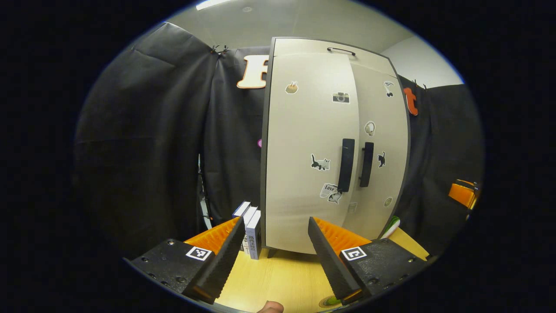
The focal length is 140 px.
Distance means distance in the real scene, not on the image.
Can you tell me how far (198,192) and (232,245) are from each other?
0.753 m

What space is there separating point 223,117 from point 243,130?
145 millimetres

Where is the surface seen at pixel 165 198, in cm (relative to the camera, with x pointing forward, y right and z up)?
(42.1, -47.3, -19.3)

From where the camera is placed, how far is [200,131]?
65.0 centimetres

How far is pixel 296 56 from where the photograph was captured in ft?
1.083

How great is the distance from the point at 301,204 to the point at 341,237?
28.3 cm

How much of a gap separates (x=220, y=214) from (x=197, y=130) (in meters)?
0.595

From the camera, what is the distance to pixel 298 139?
1.151 feet

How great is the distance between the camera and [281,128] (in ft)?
1.188

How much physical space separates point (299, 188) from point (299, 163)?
79mm

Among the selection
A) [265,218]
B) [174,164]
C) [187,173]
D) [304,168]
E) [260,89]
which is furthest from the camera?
[260,89]

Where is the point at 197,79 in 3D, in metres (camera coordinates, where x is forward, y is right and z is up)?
(0.543, -0.430, 0.486)

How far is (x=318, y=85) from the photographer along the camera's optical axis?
316 millimetres

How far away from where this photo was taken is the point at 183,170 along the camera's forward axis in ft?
1.830

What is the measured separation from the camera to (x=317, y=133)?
0.332m

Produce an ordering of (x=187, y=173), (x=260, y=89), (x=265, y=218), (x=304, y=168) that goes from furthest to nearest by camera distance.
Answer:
(x=260, y=89)
(x=187, y=173)
(x=265, y=218)
(x=304, y=168)

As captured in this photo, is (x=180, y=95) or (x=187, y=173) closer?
(x=180, y=95)

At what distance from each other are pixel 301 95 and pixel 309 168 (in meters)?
0.221

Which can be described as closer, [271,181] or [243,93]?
[271,181]

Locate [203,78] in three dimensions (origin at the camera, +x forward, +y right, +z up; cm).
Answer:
(59.1, -42.1, 51.9)

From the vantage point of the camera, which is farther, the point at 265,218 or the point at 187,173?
the point at 187,173

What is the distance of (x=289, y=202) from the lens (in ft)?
1.236

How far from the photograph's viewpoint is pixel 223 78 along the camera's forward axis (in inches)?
27.10
